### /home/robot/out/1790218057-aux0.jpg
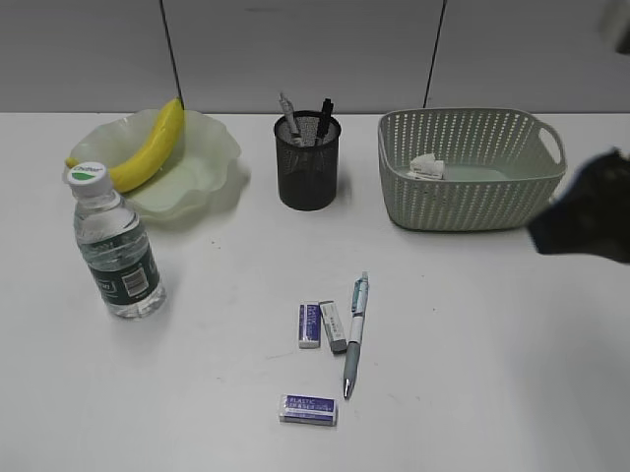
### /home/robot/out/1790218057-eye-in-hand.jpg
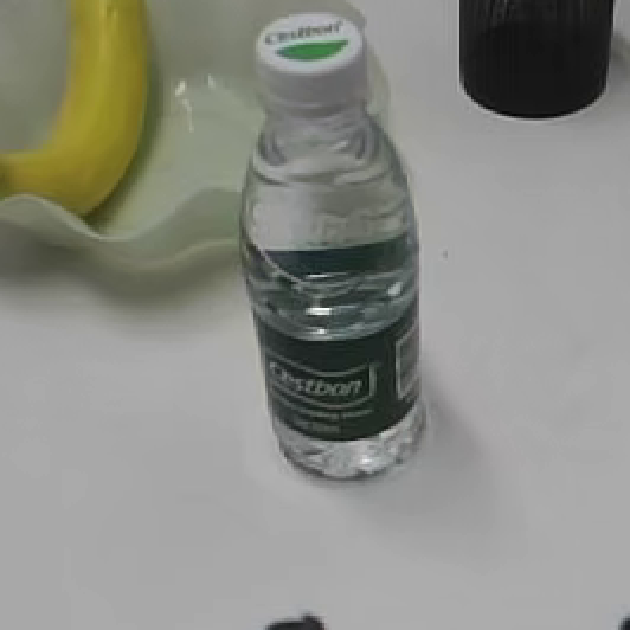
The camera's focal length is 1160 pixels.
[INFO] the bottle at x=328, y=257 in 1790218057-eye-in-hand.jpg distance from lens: 35.8 cm
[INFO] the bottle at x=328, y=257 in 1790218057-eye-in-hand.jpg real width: 5.6 cm
